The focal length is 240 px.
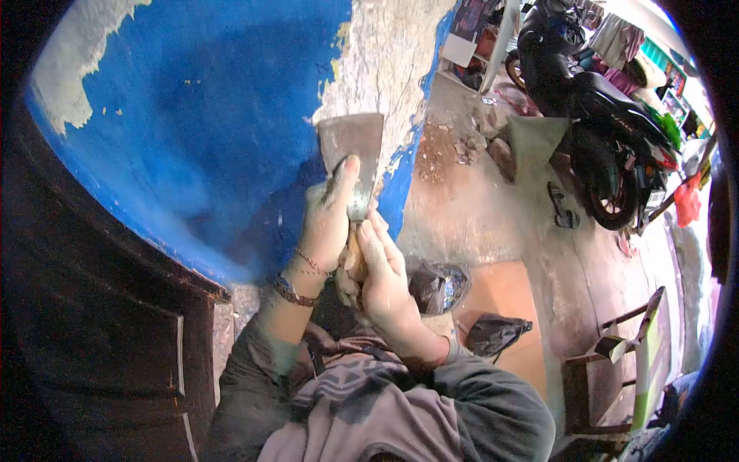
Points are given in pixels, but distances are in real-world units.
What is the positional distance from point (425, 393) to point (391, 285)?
0.510ft

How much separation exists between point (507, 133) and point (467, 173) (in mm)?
425

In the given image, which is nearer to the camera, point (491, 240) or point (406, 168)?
point (406, 168)

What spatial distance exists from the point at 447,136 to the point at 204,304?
137.6cm

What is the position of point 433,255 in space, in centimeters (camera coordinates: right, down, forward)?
(25.8, 12.2, 86.1)

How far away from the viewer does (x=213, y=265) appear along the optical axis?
1.934 feet

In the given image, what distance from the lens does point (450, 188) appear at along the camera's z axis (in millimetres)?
1010

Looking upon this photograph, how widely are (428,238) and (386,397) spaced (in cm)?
71.1

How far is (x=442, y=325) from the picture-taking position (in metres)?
0.749

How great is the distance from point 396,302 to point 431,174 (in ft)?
2.960

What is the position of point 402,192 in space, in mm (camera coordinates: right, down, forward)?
(64, -50, 386)

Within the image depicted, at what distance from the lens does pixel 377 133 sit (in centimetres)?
24.1

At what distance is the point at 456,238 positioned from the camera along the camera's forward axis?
88.9 cm

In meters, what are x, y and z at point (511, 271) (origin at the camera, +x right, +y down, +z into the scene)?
(0.618, 0.204, 0.841)

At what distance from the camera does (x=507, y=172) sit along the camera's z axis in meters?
1.044

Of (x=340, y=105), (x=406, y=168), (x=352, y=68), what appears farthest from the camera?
(x=406, y=168)

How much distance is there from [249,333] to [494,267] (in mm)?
908

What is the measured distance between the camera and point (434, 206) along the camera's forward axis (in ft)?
3.128

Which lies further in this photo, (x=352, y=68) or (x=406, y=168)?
(x=406, y=168)

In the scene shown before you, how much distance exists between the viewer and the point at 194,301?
588 millimetres

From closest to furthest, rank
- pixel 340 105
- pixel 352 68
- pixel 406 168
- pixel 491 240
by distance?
pixel 352 68
pixel 340 105
pixel 406 168
pixel 491 240

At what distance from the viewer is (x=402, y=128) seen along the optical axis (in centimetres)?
26.1
